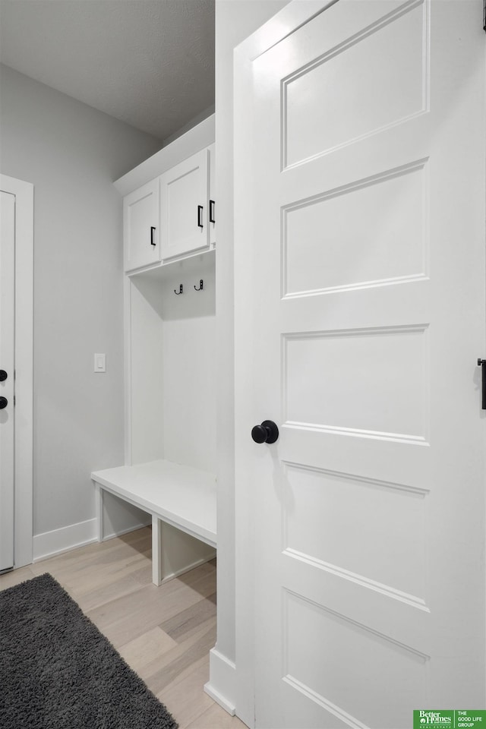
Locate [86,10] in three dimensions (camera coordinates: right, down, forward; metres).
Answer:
(-0.72, -1.62, 1.75)

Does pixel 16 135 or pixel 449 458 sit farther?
pixel 16 135

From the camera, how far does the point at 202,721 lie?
1.23 metres

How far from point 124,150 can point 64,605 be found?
2693mm

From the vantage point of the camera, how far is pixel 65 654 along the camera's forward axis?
149 cm

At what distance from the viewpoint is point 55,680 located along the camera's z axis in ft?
4.51

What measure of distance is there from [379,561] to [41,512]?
2.04 metres

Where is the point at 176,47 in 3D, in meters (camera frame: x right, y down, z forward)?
(-0.34, -1.62, 1.96)

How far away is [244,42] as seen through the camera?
1.19 m

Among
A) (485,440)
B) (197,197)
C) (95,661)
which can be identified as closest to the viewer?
(485,440)

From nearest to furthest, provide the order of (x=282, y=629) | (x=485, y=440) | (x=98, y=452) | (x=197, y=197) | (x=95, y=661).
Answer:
(x=485, y=440) < (x=282, y=629) < (x=95, y=661) < (x=197, y=197) < (x=98, y=452)

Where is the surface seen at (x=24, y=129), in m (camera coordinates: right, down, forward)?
(-1.23, -1.33, 2.16)

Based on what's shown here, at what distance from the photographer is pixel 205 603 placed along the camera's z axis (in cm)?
186

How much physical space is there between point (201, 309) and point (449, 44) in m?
1.82

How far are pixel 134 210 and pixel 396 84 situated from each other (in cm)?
197

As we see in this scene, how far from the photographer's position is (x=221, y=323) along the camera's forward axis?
130 centimetres

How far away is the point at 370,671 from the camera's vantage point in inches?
37.2

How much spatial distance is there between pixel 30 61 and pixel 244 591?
2.73 meters

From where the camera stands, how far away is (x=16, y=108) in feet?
6.97

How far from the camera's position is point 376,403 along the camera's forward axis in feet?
3.07

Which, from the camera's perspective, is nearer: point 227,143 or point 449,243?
point 449,243

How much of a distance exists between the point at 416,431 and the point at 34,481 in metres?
2.16

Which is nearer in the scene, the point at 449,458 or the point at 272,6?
the point at 449,458
